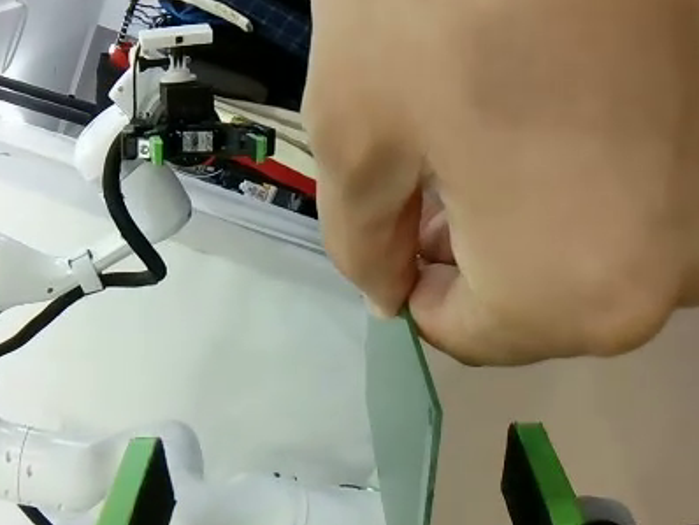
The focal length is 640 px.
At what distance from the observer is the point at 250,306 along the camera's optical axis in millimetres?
1881

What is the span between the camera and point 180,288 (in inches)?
72.00

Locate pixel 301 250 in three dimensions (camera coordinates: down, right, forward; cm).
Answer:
(-4.0, -15.6, 204.2)

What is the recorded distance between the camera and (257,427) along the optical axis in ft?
6.770

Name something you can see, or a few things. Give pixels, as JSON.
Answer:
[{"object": "PCB", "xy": [408, 443]}]

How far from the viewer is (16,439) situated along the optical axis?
72.3 cm

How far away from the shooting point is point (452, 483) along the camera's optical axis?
561 mm

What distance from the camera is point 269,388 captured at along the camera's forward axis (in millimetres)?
2005

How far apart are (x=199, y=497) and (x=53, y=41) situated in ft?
16.103

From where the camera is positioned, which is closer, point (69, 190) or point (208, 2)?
point (208, 2)

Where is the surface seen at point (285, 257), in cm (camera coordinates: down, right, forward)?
(-1.7, -20.0, 197.0)

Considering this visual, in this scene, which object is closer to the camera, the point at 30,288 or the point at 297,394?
the point at 30,288

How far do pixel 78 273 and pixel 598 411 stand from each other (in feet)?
2.068

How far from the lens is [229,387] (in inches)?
78.12

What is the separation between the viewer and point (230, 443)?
82.00 inches

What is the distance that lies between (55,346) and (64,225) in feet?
1.428

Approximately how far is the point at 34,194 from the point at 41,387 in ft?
2.293

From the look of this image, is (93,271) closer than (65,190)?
Yes
